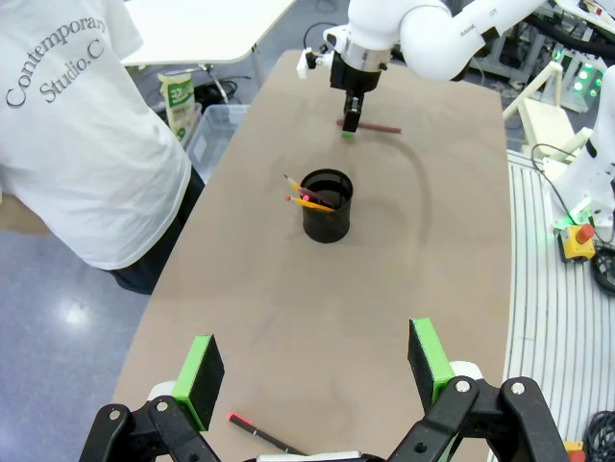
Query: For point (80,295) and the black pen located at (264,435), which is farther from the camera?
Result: point (80,295)
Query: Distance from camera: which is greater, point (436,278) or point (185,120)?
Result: point (185,120)
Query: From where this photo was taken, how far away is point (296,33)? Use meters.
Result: 2.659 metres
